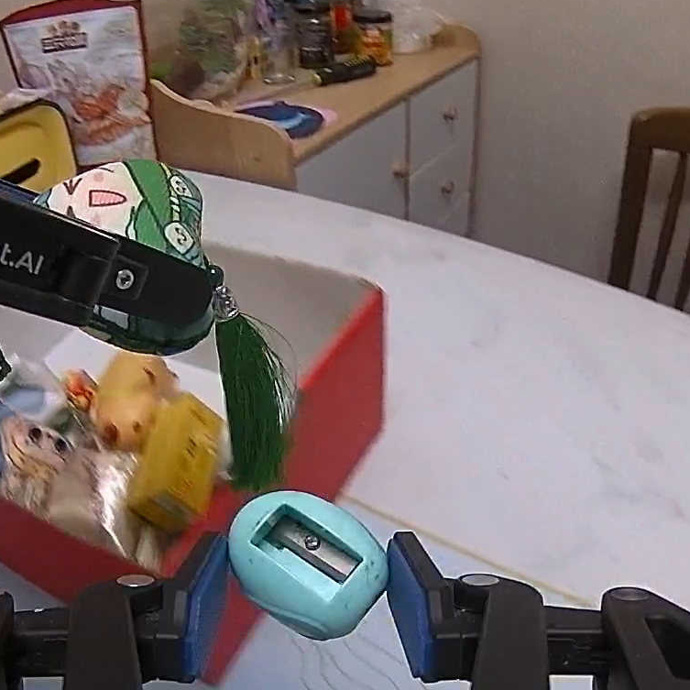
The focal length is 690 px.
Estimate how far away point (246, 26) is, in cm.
89.3
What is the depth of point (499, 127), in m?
1.150
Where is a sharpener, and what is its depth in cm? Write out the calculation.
Pixel: (305, 561)
Opposite edges: (268, 613), (340, 509)
Size in pixels = sqrt((340 - 268)^2 + (613 - 509)^2) = 126 px
Physical size: about 2.5 cm
Distance = focal length * physical size / size in pixels = 690 * 2.5 / 126 = 13.7 cm
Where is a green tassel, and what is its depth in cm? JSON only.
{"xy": [245, 346], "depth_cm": 18.0}
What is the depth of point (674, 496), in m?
0.382
